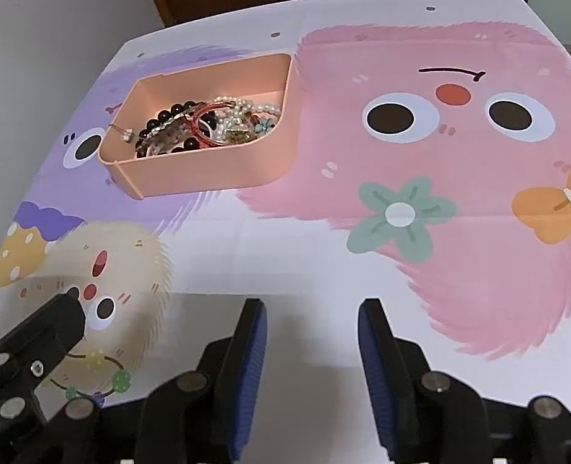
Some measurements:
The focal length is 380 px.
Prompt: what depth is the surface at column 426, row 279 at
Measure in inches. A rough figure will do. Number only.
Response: 9

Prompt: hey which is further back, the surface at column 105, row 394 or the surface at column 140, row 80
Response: surface at column 140, row 80

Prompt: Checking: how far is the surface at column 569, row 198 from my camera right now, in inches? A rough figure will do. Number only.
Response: 9

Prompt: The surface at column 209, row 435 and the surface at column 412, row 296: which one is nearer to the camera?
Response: surface at column 209, row 435

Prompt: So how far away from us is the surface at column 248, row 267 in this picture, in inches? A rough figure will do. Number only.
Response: 10

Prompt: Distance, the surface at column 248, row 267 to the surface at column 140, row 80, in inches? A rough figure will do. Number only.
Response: 10

